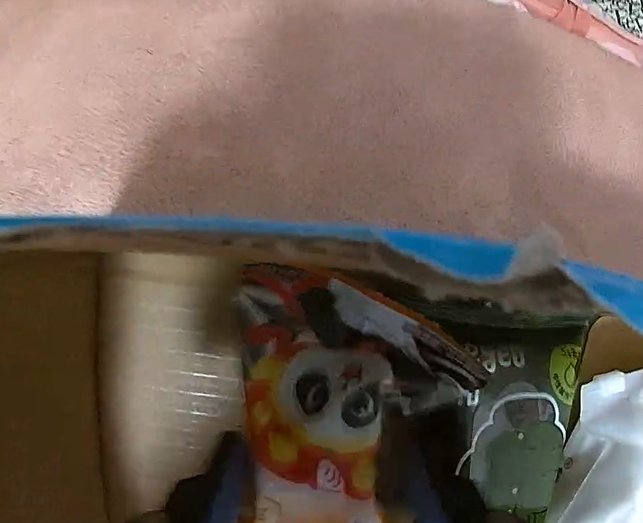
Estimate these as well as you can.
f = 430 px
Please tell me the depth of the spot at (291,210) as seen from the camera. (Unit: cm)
The range from the camera to the spot at (291,210) is 15.4 cm.
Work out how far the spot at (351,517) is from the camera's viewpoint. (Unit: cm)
From where the picture was taken, the spot at (351,517) is about 10.9 cm away.
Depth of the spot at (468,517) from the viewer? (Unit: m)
The spot at (468,517) lies at roughly 0.070 m from the camera.
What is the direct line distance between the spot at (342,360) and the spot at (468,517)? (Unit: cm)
In the real scene, the spot at (342,360) and the spot at (468,517) are separated by 5.6 cm, point to point.
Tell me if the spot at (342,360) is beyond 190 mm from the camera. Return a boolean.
false
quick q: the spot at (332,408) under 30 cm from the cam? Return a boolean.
true
